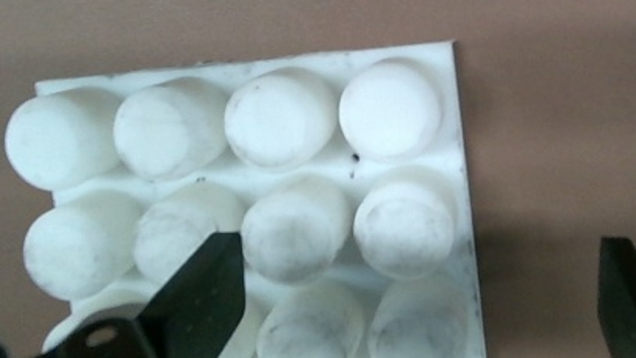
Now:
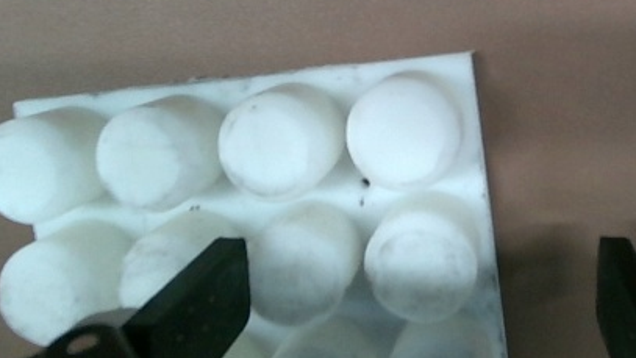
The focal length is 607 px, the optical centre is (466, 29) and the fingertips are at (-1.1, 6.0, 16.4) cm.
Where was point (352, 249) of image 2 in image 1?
[343, 216]
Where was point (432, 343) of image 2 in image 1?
[413, 298]
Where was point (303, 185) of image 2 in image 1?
[300, 158]
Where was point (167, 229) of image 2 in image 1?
[177, 196]
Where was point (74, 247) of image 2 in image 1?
[92, 213]
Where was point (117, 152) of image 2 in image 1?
[133, 127]
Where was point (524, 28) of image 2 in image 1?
[500, 21]
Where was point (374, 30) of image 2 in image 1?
[364, 20]
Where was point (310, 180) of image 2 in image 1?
[306, 154]
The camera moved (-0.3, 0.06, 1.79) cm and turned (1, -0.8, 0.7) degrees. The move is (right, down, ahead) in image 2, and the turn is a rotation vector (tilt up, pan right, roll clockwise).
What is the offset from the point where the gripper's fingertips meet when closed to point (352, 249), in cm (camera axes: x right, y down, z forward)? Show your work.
Same point in image 1: (343, 216)
Lens distortion: small
With the camera's turn undone = (343, 216) rotated by (-1, 0.8, -0.7) degrees = (354, 229)
Shift in y = 229 − 249 = -20 px
Pixels from centre = 229 − 29 = 200 px
Depth = (focal length × move down − pixels from centre × move ahead) ÷ shift = (607 × 0.06 − 200 × 1.79) ÷ (-20) = (36.42 − 358) ÷ (-20) = -321.58 ÷ (-20) = 16.1 cm
Right of the camera = (x − centre x) × depth ÷ focal length = (352 − 466) × 16.1 ÷ 607 = -3.0 cm
Down from the camera = (y − centre y) × depth ÷ focal length = (249 − 29) × 16.1 ÷ 607 = 5.8 cm
From the fingertips = (right, down, depth) − fingertips = (-3.0, 5.8, 16.1) − (-1.1, 6.0, 16.4) = (-1.9, -0.2, -0.3) cm
Between the fingers? yes
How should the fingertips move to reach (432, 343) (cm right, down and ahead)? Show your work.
Same point in image 1: (413, 298)
Lens distortion: small
With the camera's turn undone = (413, 298) rotated by (-1, 0.8, -0.7) degrees = (425, 311)
Shift in y = 311 − 343 = -32 px
Pixels from centre = 311 − 29 = 282 px
Depth = (focal length × move down − pixels from centre × move ahead) ÷ shift = (607 × 0.06 − 282 × 1.79) ÷ (-32) = (36.42 − 504.78) ÷ (-32) = -468.36 ÷ (-32) = 14.6 cm
Right of the camera = (x − centre x) × depth ÷ focal length = (432 − 466) × 14.6 ÷ 607 = -0.8 cm
Down from the camera = (y − centre y) × depth ÷ focal length = (343 − 29) × 14.6 ÷ 607 = 7.6 cm
From the fingertips = (right, down, depth) − fingertips = (-0.8, 7.6, 14.6) − (-1.1, 6.0, 16.4) = (0.3, 1.6, -1.8) cm
Between the fingers? maybe
